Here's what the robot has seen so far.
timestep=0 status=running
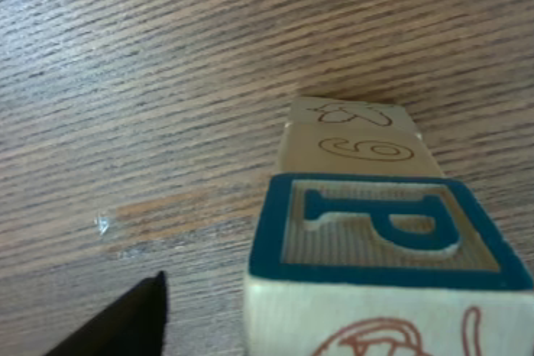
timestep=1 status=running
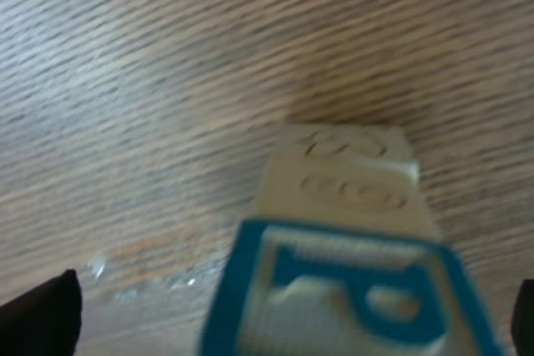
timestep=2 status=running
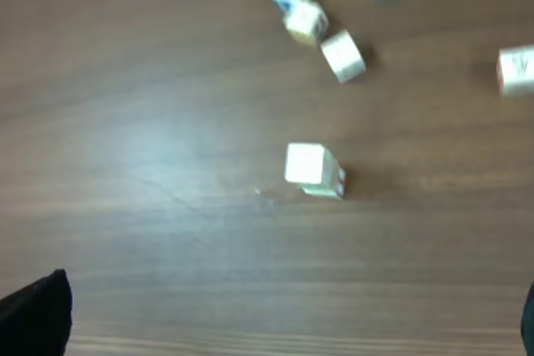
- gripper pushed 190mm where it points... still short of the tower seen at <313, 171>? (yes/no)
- Yes.
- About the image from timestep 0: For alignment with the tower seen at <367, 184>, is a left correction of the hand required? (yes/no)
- No.
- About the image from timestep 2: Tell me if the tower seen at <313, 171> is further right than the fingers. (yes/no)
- Yes.
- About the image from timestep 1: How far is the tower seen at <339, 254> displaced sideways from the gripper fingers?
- To line the gripper up with the tower seen at <339, 254>, it needs to move 6mm right.
